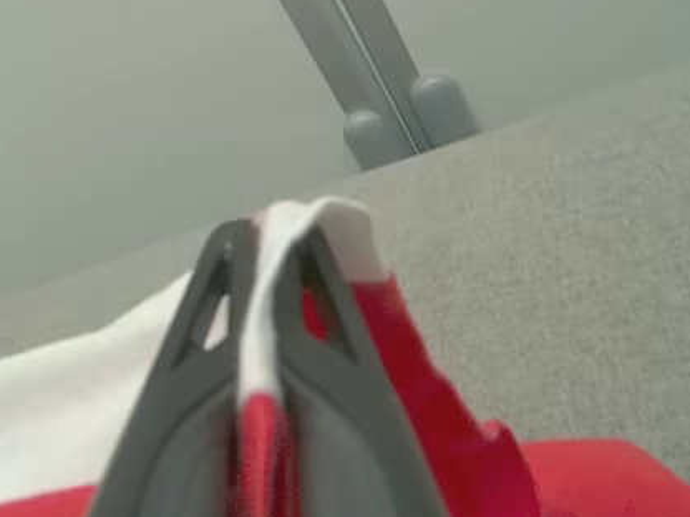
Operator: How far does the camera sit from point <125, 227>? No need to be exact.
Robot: 0.81 m
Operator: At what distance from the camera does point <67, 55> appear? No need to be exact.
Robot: 0.68 m
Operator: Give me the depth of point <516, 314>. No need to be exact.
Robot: 0.28 m
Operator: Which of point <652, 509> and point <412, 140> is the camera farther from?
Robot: point <412, 140>
